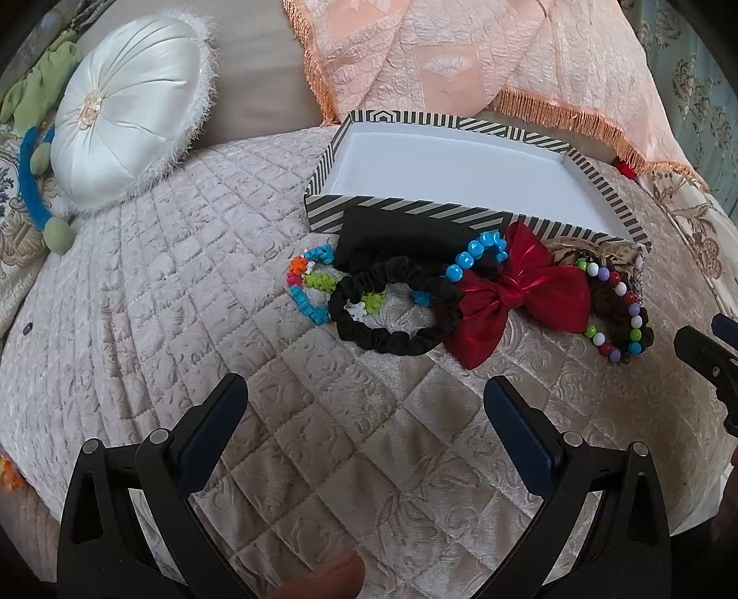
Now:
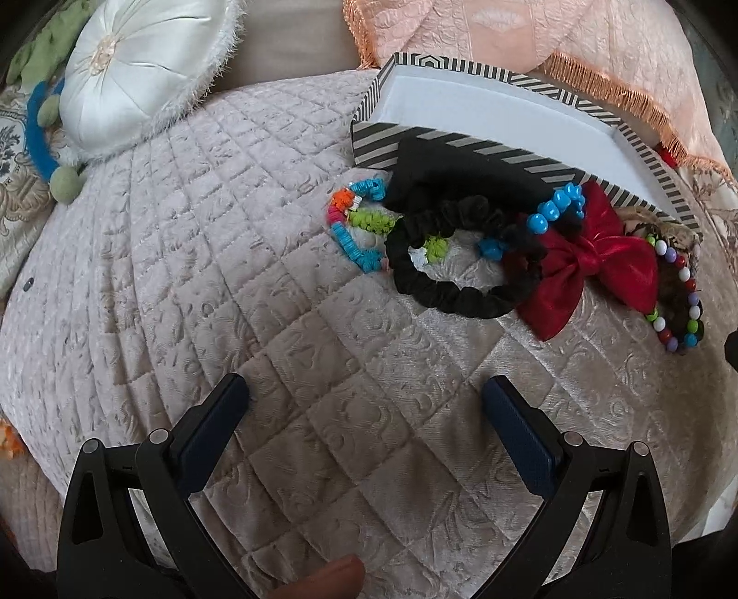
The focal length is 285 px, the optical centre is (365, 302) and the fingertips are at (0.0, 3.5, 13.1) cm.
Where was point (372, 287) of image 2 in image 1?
[322, 337]
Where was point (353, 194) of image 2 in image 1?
[306, 261]
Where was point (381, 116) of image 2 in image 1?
[335, 180]
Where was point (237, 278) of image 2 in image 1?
[218, 333]
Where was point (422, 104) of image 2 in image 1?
[375, 162]
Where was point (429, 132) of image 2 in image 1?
[368, 200]
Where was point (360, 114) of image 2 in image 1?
[314, 185]
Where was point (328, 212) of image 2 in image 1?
[287, 276]
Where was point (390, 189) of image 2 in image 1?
[337, 254]
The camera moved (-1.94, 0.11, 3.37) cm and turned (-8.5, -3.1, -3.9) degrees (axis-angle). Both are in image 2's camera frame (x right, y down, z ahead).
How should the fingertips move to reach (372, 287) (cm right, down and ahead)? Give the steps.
Same point in image 1: (322, 337)
Lens distortion: small
Without the rotation = (322, 337) rotated by (8.5, 3.1, 3.9) degrees = (337, 292)
Disparity in x = 337 - 372 = -35 px
Pixels from centre = 337 - 365 = -28 px
Depth = (focal length · move right - pixels from centre · move ahead) / disparity = (285 · (-1.94) - (-28) · 3.37) / (-35) = (-552.9 - (-94.36)) / (-35) = -458.54 / (-35) = 13.1 cm
Right of the camera = (x - centre x) · depth / focal length = (372 - 365) · 13.1 / 285 = 0.3 cm
Down from the camera = (y - centre y) · depth / focal length = (287 - 302) · 13.1 / 285 = -0.7 cm
Offset = (right, down, depth) - fingertips = (0.3, -0.7, 13.1) - (0.0, 3.5, 13.1) = (0.3, -4.2, 0.0) cm
Would closing now pinch that exact spot? no
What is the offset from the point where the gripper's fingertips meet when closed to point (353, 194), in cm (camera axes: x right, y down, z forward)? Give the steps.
Same point in image 1: (306, 261)
Lens distortion: small
Without the rotation = (306, 261) rotated by (8.5, 3.1, 3.9) degrees = (325, 214)
Disparity in x = 325 - 353 = -28 px
Pixels from centre = 325 - 365 = -40 px
Depth = (focal length · move right - pixels from centre · move ahead) / disparity = (285 · (-1.94) - (-40) · 3.37) / (-28) = (-552.9 - (-134.8)) / (-28) = -418.1 / (-28) = 14.9 cm
Right of the camera ≈ -0.6 cm
Down from the camera ≈ -6.0 cm
Offset = (right, down, depth) - fingertips = (-0.6, -6.0, 14.9) - (0.0, 3.5, 13.1) = (-0.6, -9.5, 1.8) cm
Would closing now pinch that exact spot? no
